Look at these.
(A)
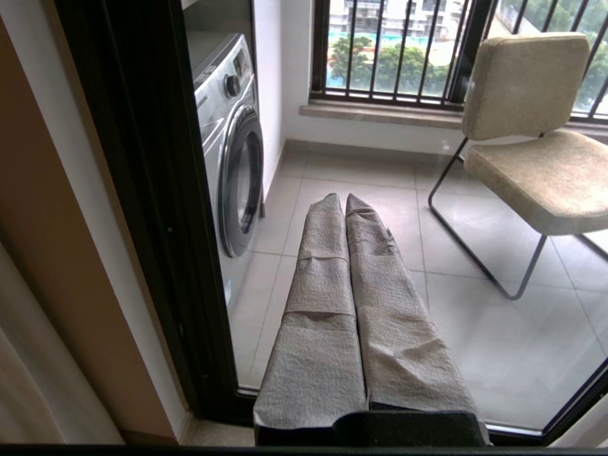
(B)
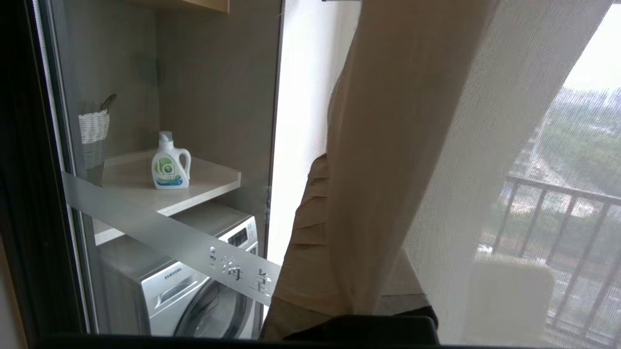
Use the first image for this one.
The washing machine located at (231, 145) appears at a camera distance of 106 cm.
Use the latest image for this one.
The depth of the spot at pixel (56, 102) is 52 cm.
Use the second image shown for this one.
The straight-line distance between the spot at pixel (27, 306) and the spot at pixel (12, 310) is 3 cm.
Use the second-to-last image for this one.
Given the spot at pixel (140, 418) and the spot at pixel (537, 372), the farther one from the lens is the spot at pixel (537, 372).
